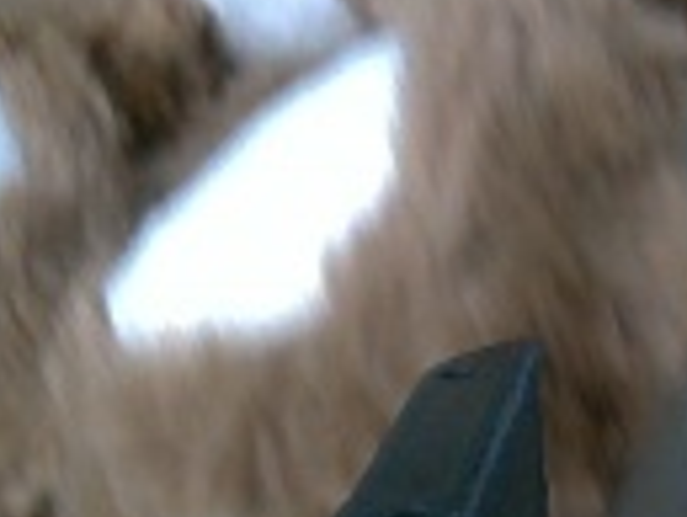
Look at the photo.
[request] Which object lies further away from the lens, the surface at (620, 253) or the surface at (460, 503)? Return JSON.
[reply] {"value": "surface at (620, 253)"}
[request] Which object lies further away from the lens, the surface at (407, 55) or the surface at (322, 439)? Return JSON.
[reply] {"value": "surface at (407, 55)"}
[request] Which object lies further away from the lens, the surface at (87, 18) or the surface at (236, 306)? Return JSON.
[reply] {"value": "surface at (87, 18)"}
[request] How far does the camera sit from the surface at (322, 215)? In millimeters, please. No need to be exact. Return JSON.
[reply] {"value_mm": 154}
[request] Distance from the surface at (322, 439) to the surface at (87, 18)? In millimeters, please. No need to be exact. Return JSON.
[reply] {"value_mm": 94}
[request] What's the as-the-crow-flies distance from the surface at (236, 306) to the surface at (460, 503)? In millimeters, please. No need to be exact. Return JSON.
[reply] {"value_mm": 78}
